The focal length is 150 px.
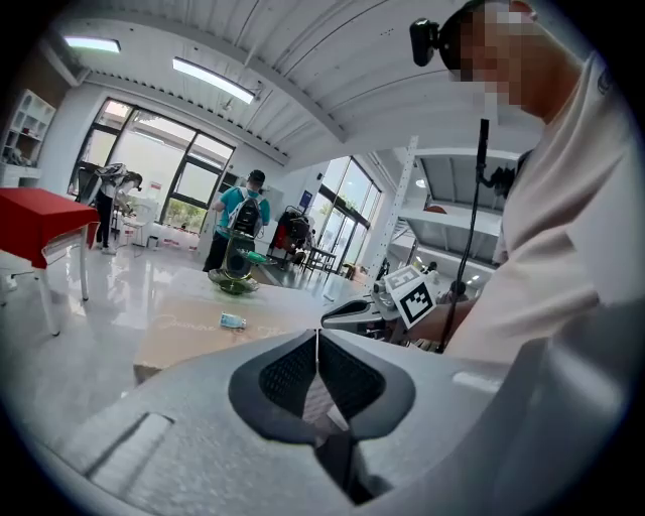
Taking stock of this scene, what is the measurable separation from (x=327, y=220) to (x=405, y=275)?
16.077 feet

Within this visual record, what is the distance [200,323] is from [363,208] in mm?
6274

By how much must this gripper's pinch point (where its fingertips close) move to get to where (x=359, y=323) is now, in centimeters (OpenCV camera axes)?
(5.9, 6.0, 13.0)

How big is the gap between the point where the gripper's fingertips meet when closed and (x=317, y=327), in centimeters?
59.4

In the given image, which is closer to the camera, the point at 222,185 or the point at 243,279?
the point at 243,279

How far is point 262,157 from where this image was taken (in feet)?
10.010

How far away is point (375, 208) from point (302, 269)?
14.267 ft

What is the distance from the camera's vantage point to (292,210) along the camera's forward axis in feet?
12.117

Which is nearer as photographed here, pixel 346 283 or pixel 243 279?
pixel 243 279

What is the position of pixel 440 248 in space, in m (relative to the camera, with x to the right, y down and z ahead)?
(0.947, -0.057, 1.007)

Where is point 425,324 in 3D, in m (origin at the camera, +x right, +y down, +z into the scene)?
(0.195, 0.126, 0.234)

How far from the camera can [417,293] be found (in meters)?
0.211

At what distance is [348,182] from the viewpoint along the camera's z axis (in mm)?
5072

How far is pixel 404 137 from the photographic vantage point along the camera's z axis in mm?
1375

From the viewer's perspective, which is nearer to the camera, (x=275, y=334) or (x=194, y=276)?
(x=275, y=334)

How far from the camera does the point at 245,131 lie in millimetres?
2532

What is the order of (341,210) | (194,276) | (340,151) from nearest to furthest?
(194,276) → (340,151) → (341,210)

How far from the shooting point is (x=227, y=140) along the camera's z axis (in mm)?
2562

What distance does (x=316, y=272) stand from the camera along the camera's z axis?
4666mm

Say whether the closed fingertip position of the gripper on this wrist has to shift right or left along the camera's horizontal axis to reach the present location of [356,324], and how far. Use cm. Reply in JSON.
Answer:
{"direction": "right", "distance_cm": 5.4}

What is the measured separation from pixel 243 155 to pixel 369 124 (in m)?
2.655

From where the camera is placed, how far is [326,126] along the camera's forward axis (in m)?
1.710

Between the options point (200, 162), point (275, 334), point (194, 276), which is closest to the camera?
point (275, 334)

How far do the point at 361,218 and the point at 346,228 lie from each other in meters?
0.878

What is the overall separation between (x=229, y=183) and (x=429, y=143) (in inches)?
135.48

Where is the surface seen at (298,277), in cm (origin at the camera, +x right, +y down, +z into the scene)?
(-47.0, 49.8, 341.9)

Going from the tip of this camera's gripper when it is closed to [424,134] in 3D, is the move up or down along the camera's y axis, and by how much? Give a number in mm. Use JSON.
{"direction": "up", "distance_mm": 1353}
